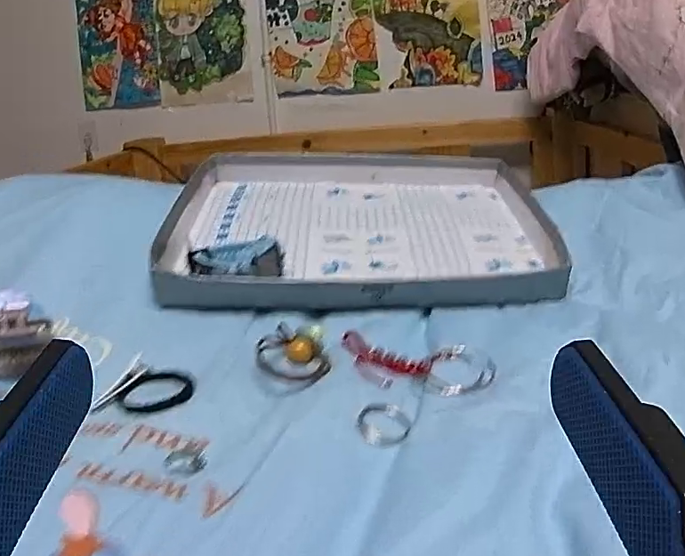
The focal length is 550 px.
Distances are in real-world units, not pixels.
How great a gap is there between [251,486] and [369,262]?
0.273m

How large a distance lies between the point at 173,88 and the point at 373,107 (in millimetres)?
523

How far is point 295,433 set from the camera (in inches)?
11.77

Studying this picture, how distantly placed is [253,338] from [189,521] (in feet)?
0.638

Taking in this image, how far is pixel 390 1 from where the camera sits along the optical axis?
3.901ft

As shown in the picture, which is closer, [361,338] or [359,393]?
[359,393]

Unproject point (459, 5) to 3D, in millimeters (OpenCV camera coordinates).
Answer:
(289, -640, 1174)

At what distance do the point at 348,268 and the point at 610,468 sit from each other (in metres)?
0.409

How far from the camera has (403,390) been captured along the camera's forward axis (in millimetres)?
335

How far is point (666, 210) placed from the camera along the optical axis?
0.486m

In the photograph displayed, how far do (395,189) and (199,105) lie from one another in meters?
0.894

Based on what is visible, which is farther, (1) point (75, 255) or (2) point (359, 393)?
(1) point (75, 255)

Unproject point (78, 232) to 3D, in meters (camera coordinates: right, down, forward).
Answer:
(-0.260, -0.038, 0.497)

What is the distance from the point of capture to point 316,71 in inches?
50.02

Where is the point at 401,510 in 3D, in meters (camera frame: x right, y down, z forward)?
(0.027, 0.106, 0.233)

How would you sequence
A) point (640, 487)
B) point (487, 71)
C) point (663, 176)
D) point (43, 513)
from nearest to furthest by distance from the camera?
point (640, 487) → point (43, 513) → point (663, 176) → point (487, 71)

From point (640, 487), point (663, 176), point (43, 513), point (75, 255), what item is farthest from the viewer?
point (663, 176)

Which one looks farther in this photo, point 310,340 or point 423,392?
point 310,340

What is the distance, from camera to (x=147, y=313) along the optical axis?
43.5 cm

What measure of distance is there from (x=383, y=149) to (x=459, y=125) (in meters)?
0.192

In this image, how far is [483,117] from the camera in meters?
1.270

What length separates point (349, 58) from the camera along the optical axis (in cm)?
125.0

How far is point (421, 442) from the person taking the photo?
28.1 cm
